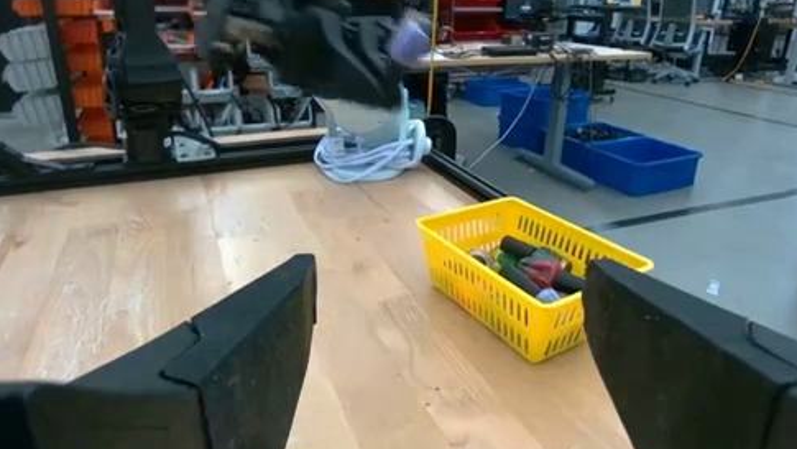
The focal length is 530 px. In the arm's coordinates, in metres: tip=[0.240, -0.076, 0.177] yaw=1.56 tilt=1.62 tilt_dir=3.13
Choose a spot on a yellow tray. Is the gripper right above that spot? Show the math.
Yellow tray: pixel (539, 328)
Spot straight below the gripper: below the picture
Gap right in the picture ≈ 0.085 m
Gap up in the picture ≈ 0.200 m
Picture right, in the arm's axes = (cos(yaw), sin(yaw)) = (cos(1.56), sin(1.56)) = (0.011, 1.000)
Picture up, in the arm's axes = (-sin(yaw), cos(yaw)) = (-1.000, 0.011)
Move = gap right × picture right + gap up × picture up = 0.085 × (0.011, 1.000) + 0.200 × (-1.000, 0.011) = (-0.199, 0.087) m
Target = tip + move = (0.240, -0.076) + (-0.199, 0.087) = (0.041, 0.011) m
Length of the move = √((-0.199)² + 0.087²) = 0.217 m
Lined up (within 0.02 m)? 0.217 ≥ 0.02, so no
